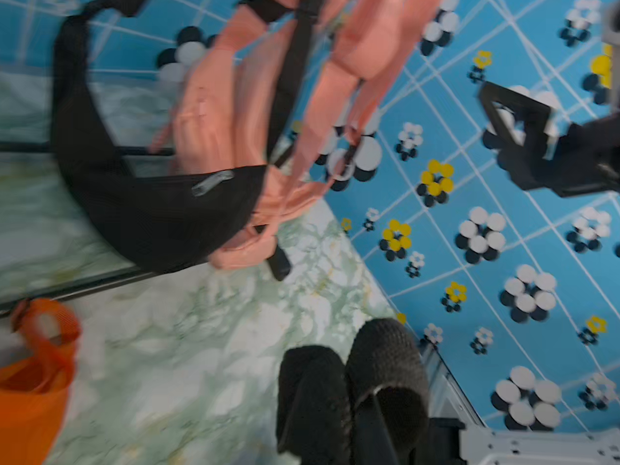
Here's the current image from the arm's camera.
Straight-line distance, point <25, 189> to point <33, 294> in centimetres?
Approximately 12.4 centimeters.
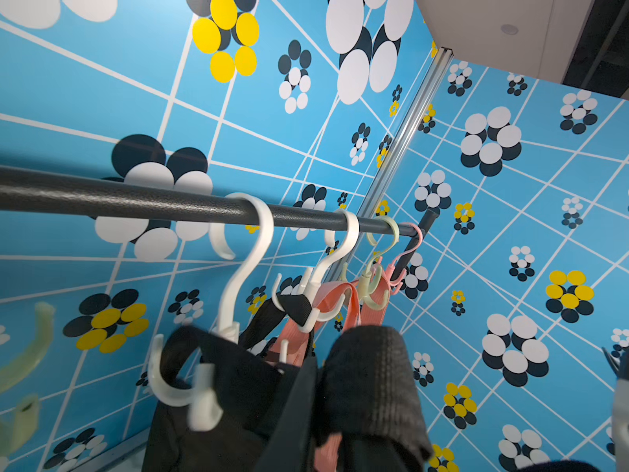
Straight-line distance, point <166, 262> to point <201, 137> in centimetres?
Approximately 19.2 centimeters.
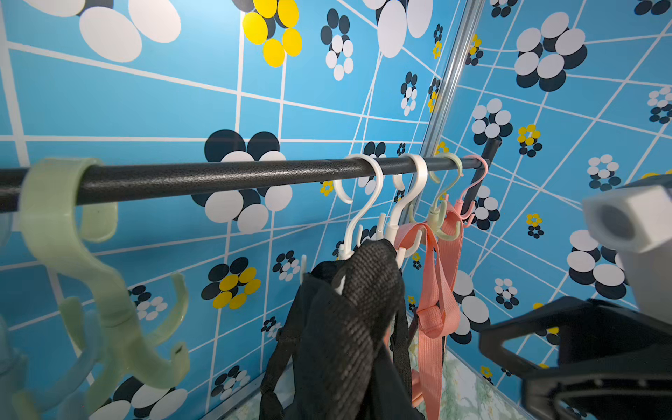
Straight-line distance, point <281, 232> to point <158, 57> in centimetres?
Approximately 31.3 centimeters.
